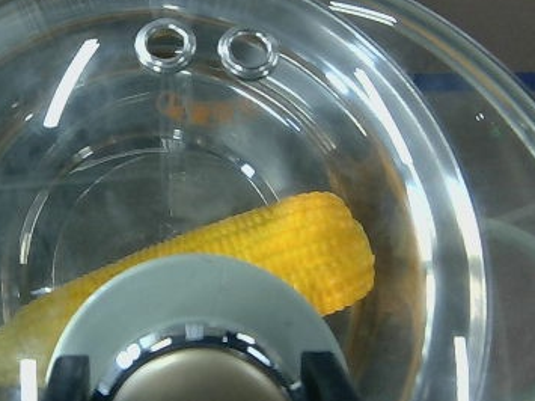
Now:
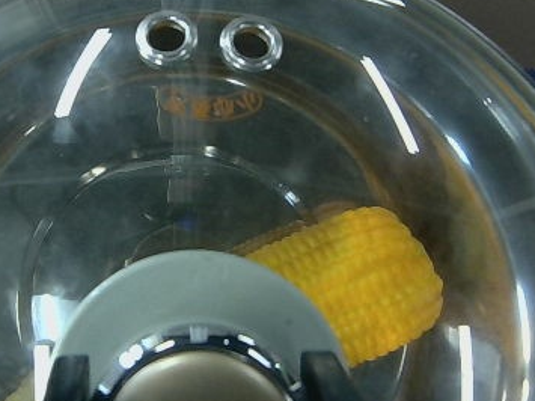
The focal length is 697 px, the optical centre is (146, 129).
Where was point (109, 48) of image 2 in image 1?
[107, 56]
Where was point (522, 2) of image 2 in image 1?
[470, 12]
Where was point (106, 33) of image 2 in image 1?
[98, 40]
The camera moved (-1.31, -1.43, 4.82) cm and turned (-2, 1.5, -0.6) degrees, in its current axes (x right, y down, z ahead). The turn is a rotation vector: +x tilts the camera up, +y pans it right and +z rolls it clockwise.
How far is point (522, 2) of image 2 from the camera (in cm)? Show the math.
Same point in image 1: (470, 12)
Lens distortion: small
Corrected for the turn = (470, 12) rotated by (2, -1.5, 0.6) degrees = (451, -8)
Disparity in x = 451 - 522 = -71 px
Pixels from centre = 451 - 146 = 305 px
Depth = (focal length × move right - pixels from centre × move ahead) / disparity = (697 × (-1.31) - 305 × 4.82) / (-71) = (-913.07 - 1470.1) / (-71) = -2383.17 / (-71) = 33.6 cm
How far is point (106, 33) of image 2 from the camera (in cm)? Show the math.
Same point in image 1: (98, 40)
Lens distortion: small
Corrected for the turn = (98, 40) rotated by (2, -1.5, 0.6) degrees = (80, 14)
Disparity in x = 80 - 106 = -26 px
Pixels from centre = 80 - 146 = -66 px
Depth = (focal length × move right - pixels from centre × move ahead) / disparity = (697 × (-1.31) - (-66) × 4.82) / (-26) = (-913.07 - (-318.12)) / (-26) = -594.95 / (-26) = 22.9 cm
